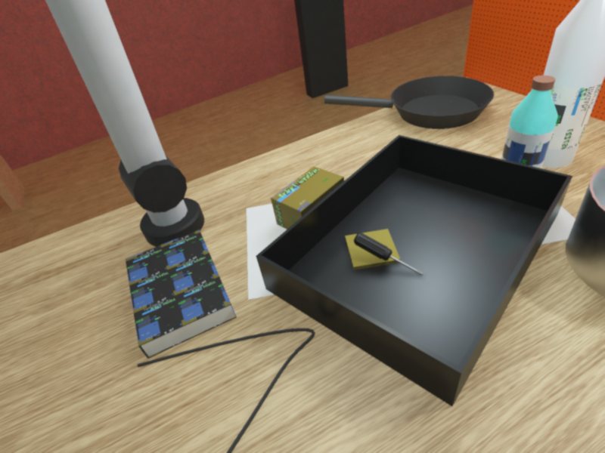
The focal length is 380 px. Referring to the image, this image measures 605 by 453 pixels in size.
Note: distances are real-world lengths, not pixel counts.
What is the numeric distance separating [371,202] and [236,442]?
18.04 inches

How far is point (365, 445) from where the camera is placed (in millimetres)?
409

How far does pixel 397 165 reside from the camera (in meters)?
0.785

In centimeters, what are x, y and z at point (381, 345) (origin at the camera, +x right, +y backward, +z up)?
(9.4, -45.3, -14.2)

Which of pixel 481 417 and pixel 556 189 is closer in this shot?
pixel 481 417

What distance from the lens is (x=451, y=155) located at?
0.697 m

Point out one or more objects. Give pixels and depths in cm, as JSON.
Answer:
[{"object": "pan", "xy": [431, 101], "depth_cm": 100.5}, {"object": "book", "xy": [175, 294], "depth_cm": 57.1}, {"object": "screwdriver", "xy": [377, 249], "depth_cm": 57.8}]

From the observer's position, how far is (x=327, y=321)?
1.686ft

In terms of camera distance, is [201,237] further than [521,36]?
No

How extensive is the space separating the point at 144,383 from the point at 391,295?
0.356 m

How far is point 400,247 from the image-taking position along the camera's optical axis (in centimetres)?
62.0

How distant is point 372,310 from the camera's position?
534mm

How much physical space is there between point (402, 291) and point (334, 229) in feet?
0.576

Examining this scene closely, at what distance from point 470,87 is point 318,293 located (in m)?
0.786

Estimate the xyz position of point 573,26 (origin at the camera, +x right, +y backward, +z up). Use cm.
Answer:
(42.3, -59.3, 31.3)

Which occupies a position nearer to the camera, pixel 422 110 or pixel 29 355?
pixel 29 355

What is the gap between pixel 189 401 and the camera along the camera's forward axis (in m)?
0.474

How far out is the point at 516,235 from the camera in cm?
60.5
